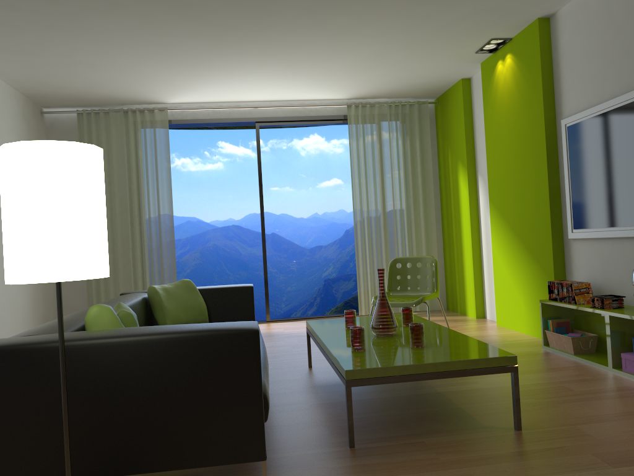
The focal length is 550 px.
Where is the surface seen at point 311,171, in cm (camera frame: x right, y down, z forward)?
(-12, -156, 1290)

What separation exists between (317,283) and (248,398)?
10922 millimetres

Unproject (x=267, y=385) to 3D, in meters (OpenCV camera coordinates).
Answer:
(-0.22, 0.64, 2.40)

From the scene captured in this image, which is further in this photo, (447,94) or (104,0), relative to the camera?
(447,94)

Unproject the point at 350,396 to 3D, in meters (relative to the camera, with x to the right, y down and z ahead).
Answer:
(0.15, 0.70, 2.44)

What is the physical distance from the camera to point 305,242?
12.9 meters

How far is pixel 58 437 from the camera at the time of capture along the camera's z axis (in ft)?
6.16

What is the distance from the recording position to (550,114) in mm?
4436

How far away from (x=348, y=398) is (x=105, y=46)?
3614 millimetres

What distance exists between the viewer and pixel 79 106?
628 cm

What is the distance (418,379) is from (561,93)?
298cm

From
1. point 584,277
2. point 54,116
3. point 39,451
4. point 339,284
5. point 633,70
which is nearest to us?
point 39,451

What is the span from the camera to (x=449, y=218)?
661 cm

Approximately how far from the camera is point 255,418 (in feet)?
6.45

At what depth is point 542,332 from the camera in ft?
14.0

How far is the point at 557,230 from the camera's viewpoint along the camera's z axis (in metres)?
4.42

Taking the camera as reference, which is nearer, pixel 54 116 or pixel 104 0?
pixel 104 0

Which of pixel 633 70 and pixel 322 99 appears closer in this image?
pixel 633 70

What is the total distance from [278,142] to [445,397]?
34.1 feet

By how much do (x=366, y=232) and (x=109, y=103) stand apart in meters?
3.31

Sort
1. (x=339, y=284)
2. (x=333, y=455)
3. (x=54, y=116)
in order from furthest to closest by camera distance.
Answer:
(x=339, y=284) → (x=54, y=116) → (x=333, y=455)

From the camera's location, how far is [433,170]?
6.89 meters

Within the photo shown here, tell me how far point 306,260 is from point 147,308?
9017 millimetres
